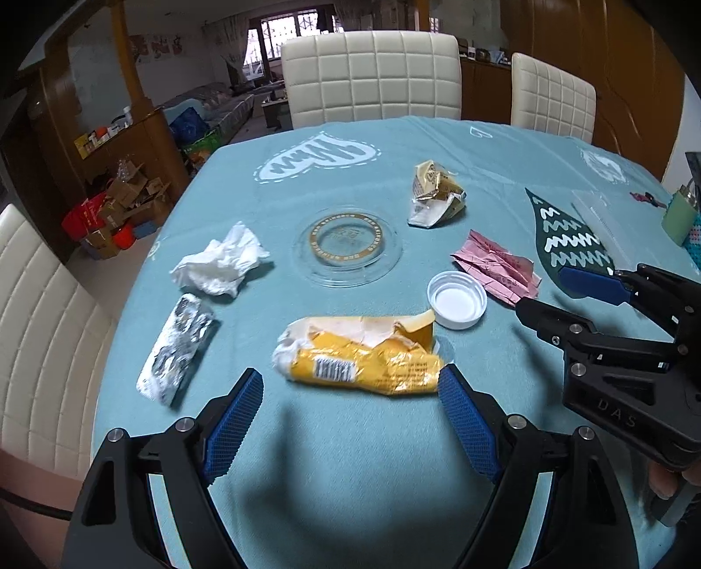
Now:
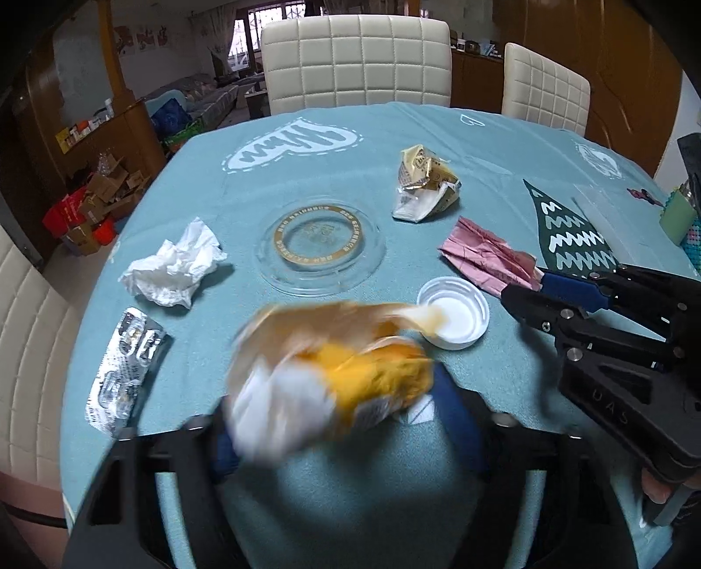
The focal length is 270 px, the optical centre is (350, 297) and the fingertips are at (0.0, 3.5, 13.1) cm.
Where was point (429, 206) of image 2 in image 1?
[439, 214]
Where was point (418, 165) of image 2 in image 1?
[429, 178]
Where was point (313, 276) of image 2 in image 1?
[344, 271]
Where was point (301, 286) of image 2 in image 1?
[333, 278]
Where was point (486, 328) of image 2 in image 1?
[484, 311]
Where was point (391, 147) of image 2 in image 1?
[406, 160]
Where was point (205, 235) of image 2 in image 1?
[247, 236]
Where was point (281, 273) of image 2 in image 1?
[316, 268]
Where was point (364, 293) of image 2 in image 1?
[385, 285]
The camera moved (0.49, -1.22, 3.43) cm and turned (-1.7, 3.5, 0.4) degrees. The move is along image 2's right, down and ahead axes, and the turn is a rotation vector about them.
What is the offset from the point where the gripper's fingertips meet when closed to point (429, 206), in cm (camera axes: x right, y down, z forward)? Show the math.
Match in image 1: (439, 214)
Lens distortion: small
Without the rotation = (439, 214) rotated by (1.7, -3.5, -0.4) degrees = (421, 206)
Shift in x = 421 − 429 = -8 px, too small to triangulate
Estimated depth ≈ 18.1 cm
Right of the camera ≈ 5.7 cm
Down from the camera ≈ -6.6 cm
Offset = (right, down, depth) − fingertips = (5.7, -6.6, 18.1) − (0.0, 3.5, 13.1) = (5.7, -10.1, 5.0) cm
Would the fingertips close on that exact spot? no
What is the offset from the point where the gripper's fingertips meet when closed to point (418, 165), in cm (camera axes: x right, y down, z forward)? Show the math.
Match in image 1: (429, 178)
Lens distortion: too large to triangulate
Estimated depth ≈ 18.4 cm
Right of the camera ≈ 5.2 cm
Down from the camera ≈ -10.1 cm
Offset = (right, down, depth) − fingertips = (5.2, -10.1, 18.4) − (0.0, 3.5, 13.1) = (5.2, -13.6, 5.3) cm
Would the fingertips close on that exact spot? no
